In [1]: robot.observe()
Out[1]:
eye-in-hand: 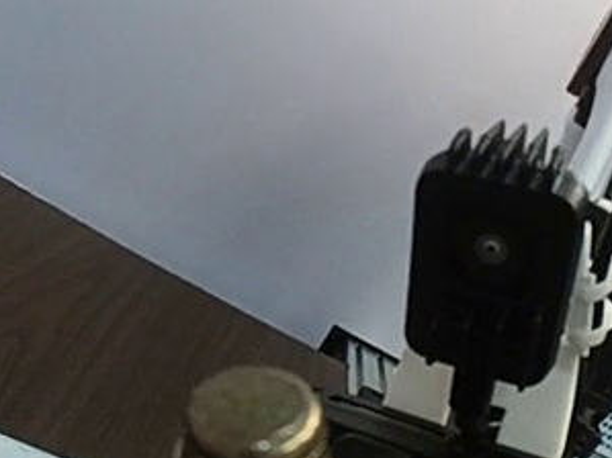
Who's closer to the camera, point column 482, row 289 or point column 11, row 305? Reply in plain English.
Looking at point column 482, row 289 and point column 11, row 305, what sits nearer the lens is point column 482, row 289.
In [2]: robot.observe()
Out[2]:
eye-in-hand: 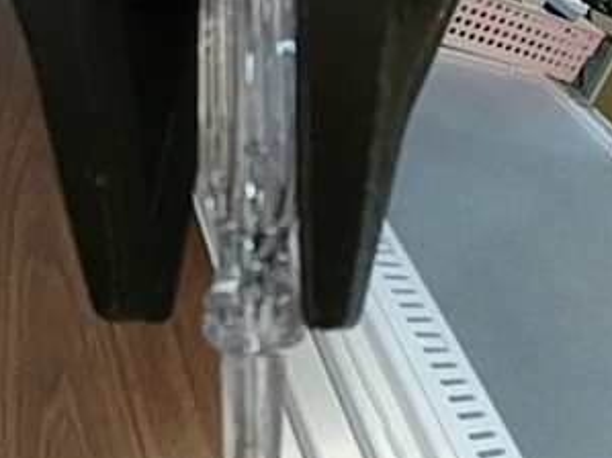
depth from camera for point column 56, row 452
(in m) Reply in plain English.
The distance from the camera to point column 56, row 452 is 0.245 m.
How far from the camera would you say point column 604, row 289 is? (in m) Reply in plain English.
Point column 604, row 289 appears at a camera distance of 0.482 m.
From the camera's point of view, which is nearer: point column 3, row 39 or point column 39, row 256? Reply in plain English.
Looking at point column 3, row 39 and point column 39, row 256, what sits nearer the lens is point column 39, row 256.
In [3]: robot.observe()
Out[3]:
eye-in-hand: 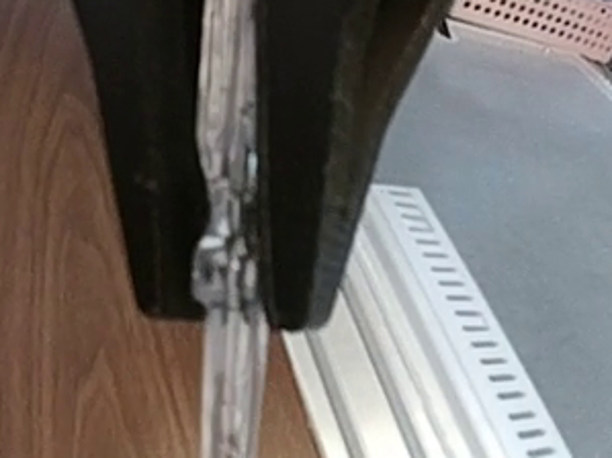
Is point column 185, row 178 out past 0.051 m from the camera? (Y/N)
Y.
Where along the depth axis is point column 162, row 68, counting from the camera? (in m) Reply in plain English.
The range from the camera to point column 162, row 68 is 0.076 m.
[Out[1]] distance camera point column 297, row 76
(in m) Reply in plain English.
Along the camera's viewing axis, point column 297, row 76 is 0.730 m out.
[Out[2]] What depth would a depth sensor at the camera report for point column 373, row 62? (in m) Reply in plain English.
Along the camera's viewing axis, point column 373, row 62 is 0.068 m out.
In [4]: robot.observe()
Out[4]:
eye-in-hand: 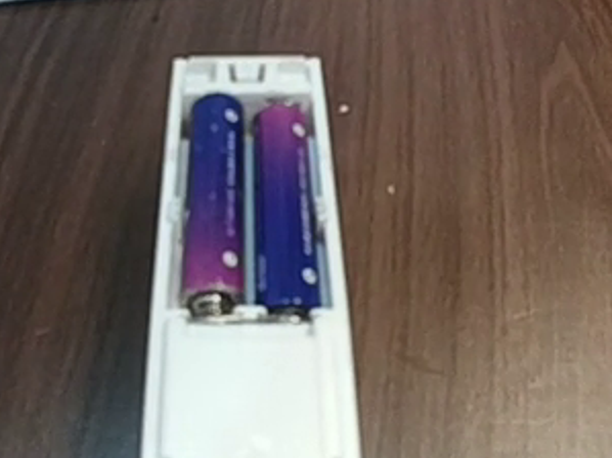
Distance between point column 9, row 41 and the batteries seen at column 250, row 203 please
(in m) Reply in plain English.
Point column 9, row 41 and the batteries seen at column 250, row 203 sit about 0.135 m from each other.
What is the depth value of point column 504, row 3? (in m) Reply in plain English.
Looking through the camera, point column 504, row 3 is about 0.224 m away.
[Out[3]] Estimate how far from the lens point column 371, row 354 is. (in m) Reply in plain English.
Point column 371, row 354 lies at roughly 0.327 m from the camera.
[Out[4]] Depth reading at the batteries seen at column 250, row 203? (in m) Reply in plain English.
The distance between the lens and the batteries seen at column 250, row 203 is 0.114 m.
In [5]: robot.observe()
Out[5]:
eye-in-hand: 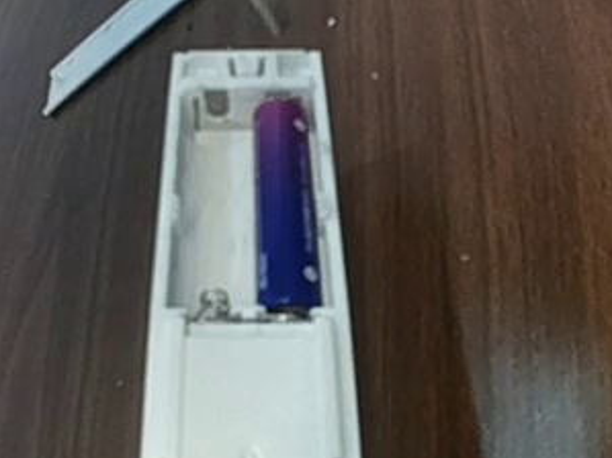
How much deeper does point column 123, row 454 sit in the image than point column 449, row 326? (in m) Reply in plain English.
From the camera, point column 123, row 454 is more distant than point column 449, row 326 by 0.037 m.
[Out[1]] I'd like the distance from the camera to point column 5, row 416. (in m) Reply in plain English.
In camera coordinates, point column 5, row 416 has a depth of 0.391 m.
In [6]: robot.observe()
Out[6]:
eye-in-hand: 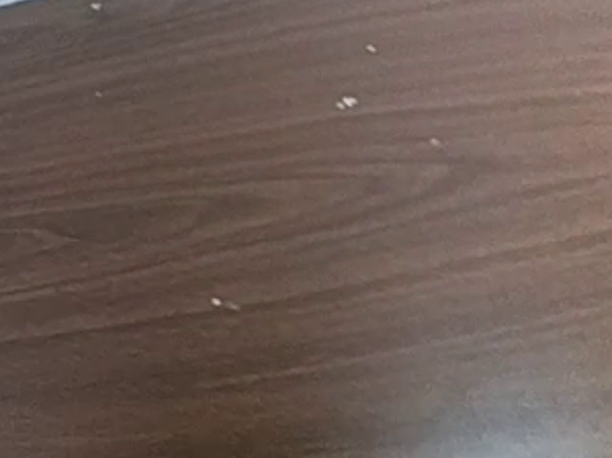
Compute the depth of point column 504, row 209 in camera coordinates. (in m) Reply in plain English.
From the lens, point column 504, row 209 is about 0.338 m away.
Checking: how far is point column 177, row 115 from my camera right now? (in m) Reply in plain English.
In this image, the depth of point column 177, row 115 is roughly 0.396 m.
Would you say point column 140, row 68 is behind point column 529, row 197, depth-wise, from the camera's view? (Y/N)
Y.
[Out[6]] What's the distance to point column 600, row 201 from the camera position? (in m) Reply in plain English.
The z-distance from the camera to point column 600, row 201 is 0.335 m.
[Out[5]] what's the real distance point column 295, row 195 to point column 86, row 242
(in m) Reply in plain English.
The distance separating point column 295, row 195 and point column 86, row 242 is roughly 0.128 m.
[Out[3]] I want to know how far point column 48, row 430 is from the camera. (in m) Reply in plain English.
From the look of it, point column 48, row 430 is 0.240 m from the camera.
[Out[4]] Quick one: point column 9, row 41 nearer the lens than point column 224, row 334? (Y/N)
N.
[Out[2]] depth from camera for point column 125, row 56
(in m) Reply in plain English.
Point column 125, row 56 lies at roughly 0.080 m from the camera.
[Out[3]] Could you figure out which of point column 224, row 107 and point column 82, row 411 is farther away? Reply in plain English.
Depth comparison of point column 224, row 107 and point column 82, row 411: the farther is point column 82, row 411.
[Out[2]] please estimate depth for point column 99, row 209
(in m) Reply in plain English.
Point column 99, row 209 has a depth from the camera of 0.077 m.
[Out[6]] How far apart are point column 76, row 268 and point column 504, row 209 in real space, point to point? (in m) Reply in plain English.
Taking depth into account, point column 76, row 268 and point column 504, row 209 are 0.219 m apart.
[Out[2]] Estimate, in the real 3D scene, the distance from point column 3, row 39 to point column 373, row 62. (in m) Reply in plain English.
The distance separating point column 3, row 39 and point column 373, row 62 is roughly 0.477 m.
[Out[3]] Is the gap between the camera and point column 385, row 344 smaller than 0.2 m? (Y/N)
N.
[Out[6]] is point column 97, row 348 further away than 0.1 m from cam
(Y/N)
Y.
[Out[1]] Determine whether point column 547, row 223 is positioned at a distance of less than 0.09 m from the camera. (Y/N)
N.
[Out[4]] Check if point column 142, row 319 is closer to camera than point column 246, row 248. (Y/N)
N.
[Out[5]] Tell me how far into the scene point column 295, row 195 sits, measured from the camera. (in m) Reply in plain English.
Point column 295, row 195 sits 0.112 m from the camera.
